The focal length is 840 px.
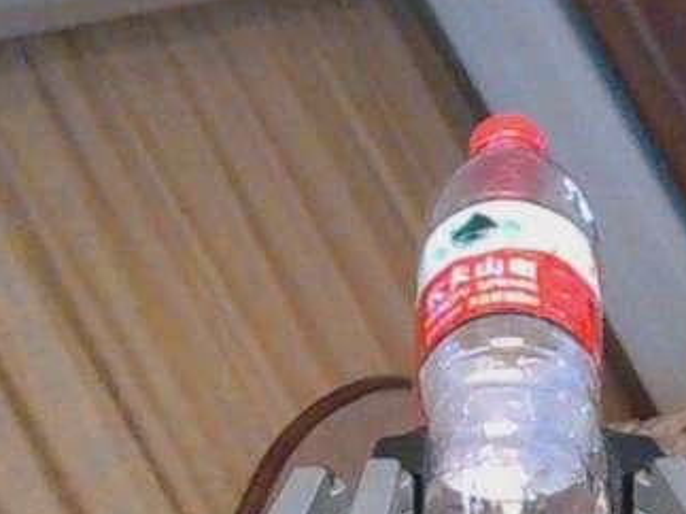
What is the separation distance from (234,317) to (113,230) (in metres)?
0.406

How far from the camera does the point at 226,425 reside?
7.790 ft

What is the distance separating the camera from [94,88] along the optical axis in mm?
2547

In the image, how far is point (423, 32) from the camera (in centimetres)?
315.7

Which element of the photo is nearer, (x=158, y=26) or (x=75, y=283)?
(x=75, y=283)

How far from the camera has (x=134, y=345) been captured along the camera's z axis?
2.330 metres

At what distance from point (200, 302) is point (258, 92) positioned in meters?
0.753

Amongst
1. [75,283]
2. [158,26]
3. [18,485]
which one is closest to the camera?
[18,485]

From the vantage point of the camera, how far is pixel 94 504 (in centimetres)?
210.0

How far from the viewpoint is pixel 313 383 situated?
8.210 feet

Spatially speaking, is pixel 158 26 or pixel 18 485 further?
pixel 158 26

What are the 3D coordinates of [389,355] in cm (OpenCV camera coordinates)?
(15.2, 31.1, 263.8)

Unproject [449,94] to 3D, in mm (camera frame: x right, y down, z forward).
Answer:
(402, -610, 3119)

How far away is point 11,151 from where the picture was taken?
2374 millimetres

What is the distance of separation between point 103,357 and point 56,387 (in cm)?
15.5

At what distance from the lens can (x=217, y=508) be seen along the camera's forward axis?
227.2 cm

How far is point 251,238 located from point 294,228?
0.482 ft
